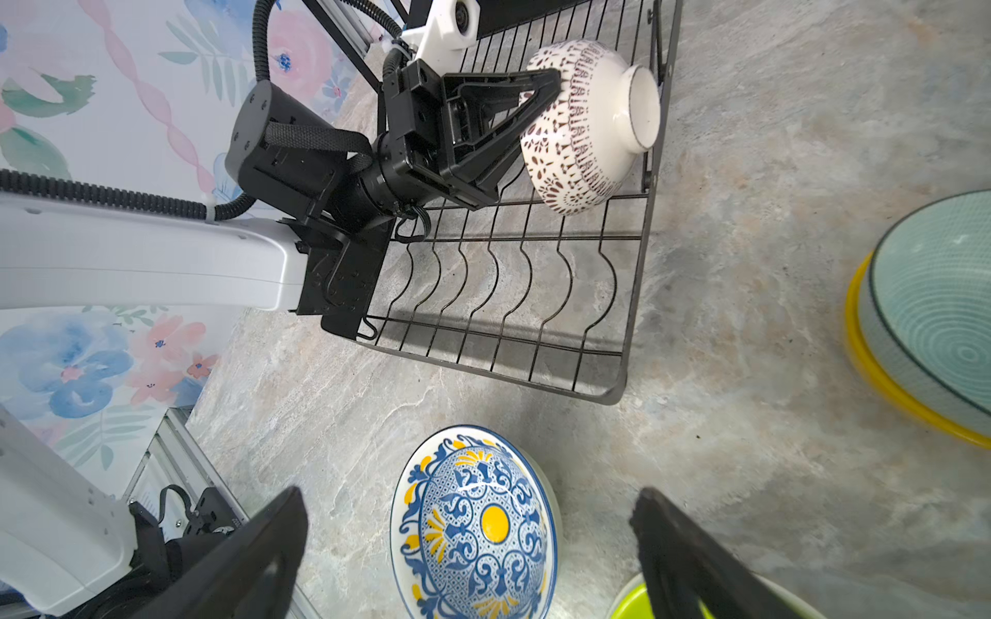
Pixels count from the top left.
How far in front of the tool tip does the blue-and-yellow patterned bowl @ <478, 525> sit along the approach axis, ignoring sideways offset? Approximately 0.105 metres.
